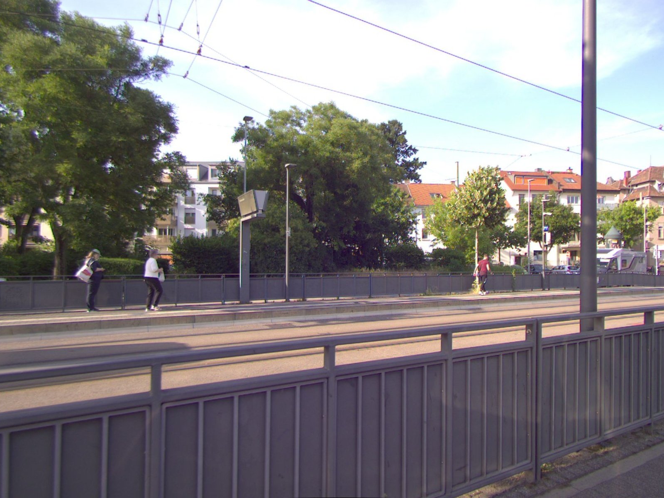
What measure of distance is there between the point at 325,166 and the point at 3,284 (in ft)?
51.2

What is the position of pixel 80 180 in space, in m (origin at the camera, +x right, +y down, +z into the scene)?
(-10.11, -2.65, 16.71)

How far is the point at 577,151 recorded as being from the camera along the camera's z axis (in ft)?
9.64

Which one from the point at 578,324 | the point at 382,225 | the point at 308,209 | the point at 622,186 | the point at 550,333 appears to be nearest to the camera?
the point at 550,333

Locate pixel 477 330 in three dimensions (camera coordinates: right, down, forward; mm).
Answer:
(3285, 1784, 9148)

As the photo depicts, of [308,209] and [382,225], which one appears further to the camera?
[382,225]

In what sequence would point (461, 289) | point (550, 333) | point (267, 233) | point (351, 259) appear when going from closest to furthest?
point (550, 333)
point (461, 289)
point (267, 233)
point (351, 259)

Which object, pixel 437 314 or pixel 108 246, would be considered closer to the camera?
pixel 437 314

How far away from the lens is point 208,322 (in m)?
10.3

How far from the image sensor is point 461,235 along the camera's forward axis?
1396 inches

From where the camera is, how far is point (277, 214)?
22.7 m

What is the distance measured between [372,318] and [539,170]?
68.7 m

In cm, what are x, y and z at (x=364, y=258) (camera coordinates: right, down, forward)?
(259, 73, 3198)

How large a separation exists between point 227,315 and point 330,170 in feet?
53.7

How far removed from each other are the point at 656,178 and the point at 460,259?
2245 inches

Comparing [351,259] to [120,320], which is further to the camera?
[351,259]

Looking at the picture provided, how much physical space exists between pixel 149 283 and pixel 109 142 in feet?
28.8

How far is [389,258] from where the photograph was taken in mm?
31926

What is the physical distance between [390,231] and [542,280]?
1751 cm

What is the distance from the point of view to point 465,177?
18.0m

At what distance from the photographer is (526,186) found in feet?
211

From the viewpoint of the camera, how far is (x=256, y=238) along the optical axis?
74.5ft

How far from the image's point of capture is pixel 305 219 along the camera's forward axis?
94.5ft
